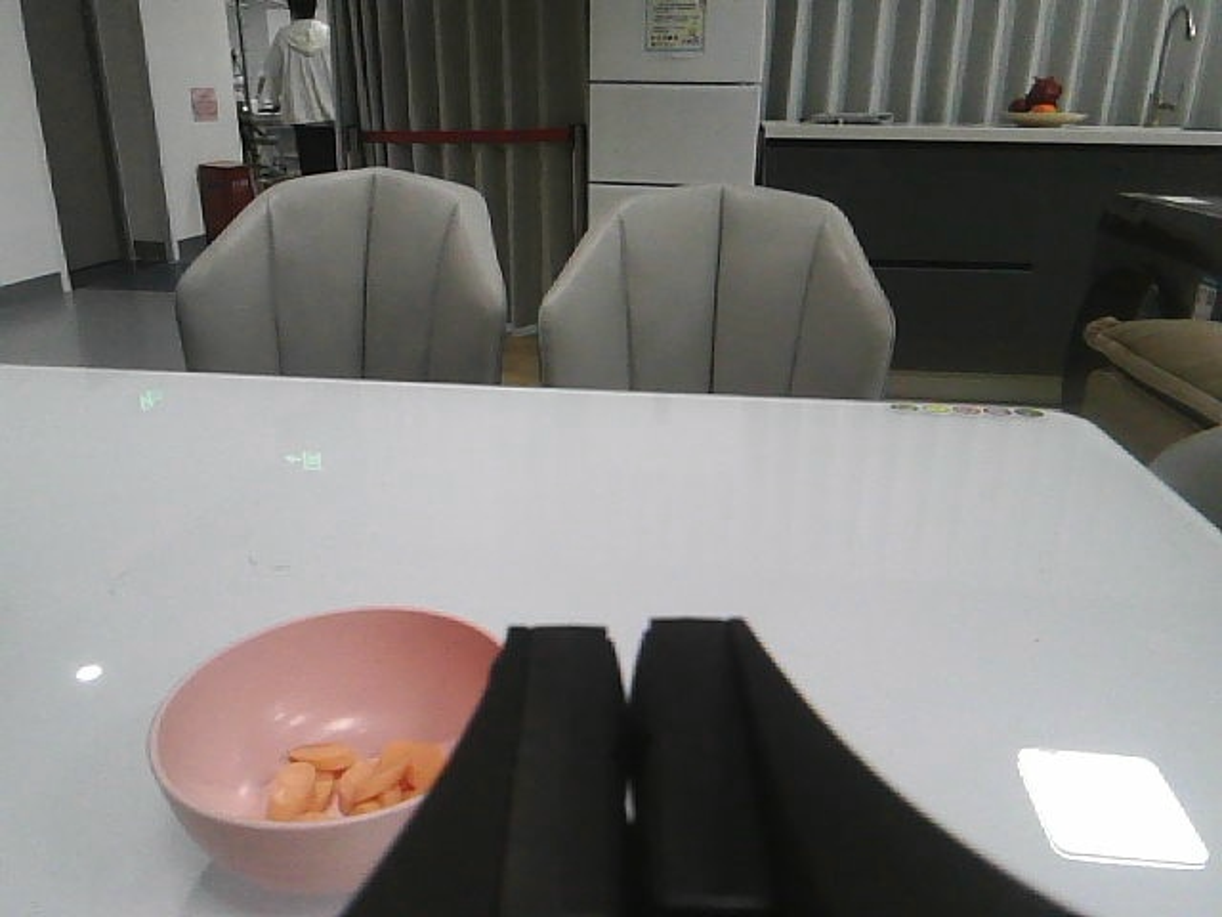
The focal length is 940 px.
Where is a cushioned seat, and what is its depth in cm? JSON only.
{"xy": [350, 276], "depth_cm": 142.6}
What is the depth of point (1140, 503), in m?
0.695
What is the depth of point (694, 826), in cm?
8.2
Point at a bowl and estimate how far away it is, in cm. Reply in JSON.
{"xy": [363, 679], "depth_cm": 41.5}
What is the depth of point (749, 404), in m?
0.898
